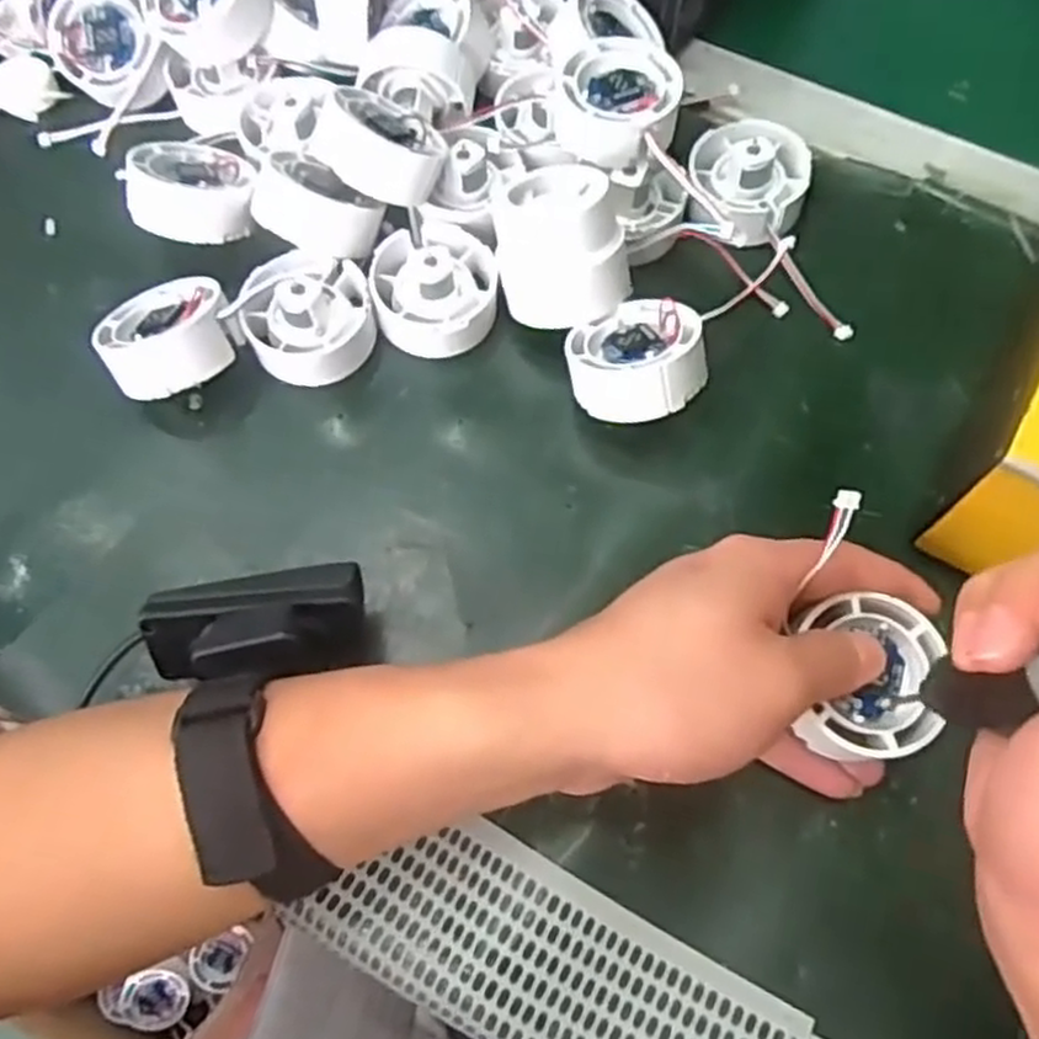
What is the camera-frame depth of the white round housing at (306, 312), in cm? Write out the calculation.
Edges: (236, 318), (375, 318)
Physical span across the view ≈ 5.9 cm
Apparent span = 375 - 236 = 139 px
Focal length ≈ 890 px
Distance = focal length * physical span / apparent span = 890 * 5.9 / 139 = 37.8 cm
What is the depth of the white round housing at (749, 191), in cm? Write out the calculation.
Edges: (749, 118), (749, 248)
Physical span across the view ≈ 5.9 cm
Apparent span = 248 - 118 = 130 px
Distance = focal length * physical span / apparent span = 890 * 5.9 / 130 = 40.4 cm
